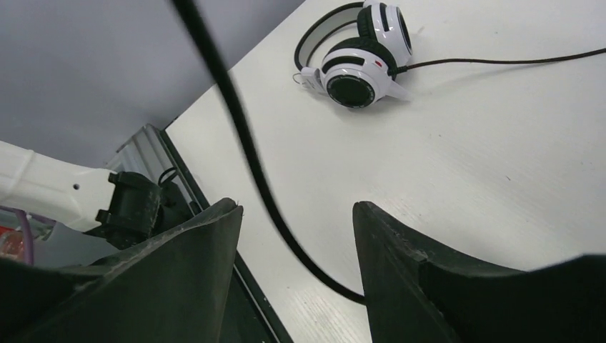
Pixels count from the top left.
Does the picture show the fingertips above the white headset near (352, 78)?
no
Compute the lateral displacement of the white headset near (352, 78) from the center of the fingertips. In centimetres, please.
6.7 right
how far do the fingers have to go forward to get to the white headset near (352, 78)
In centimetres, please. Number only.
25.5
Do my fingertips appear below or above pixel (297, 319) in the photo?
above
